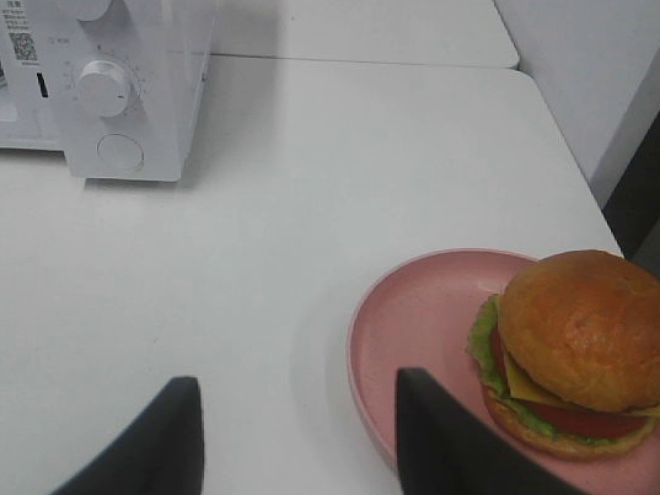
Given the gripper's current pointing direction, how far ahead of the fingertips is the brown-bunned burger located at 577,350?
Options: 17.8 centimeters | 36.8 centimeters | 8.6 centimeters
17.8 centimeters

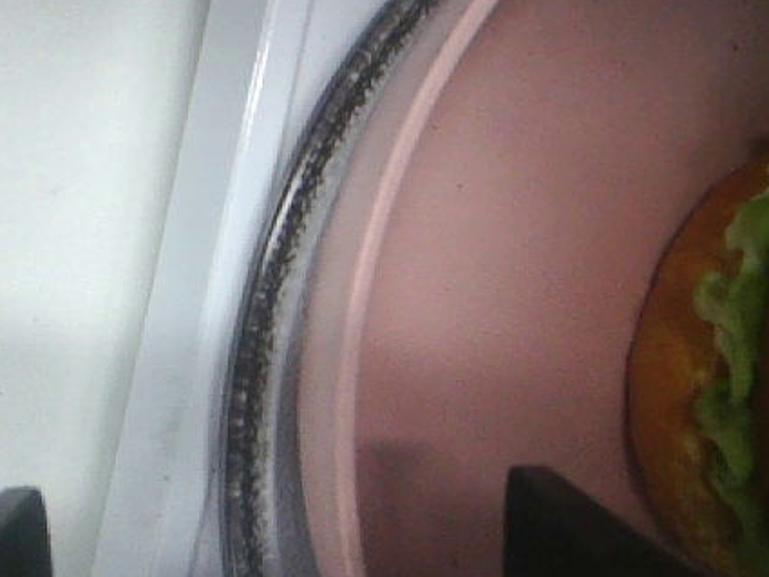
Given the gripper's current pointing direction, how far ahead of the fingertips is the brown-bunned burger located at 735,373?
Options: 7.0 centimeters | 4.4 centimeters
4.4 centimeters

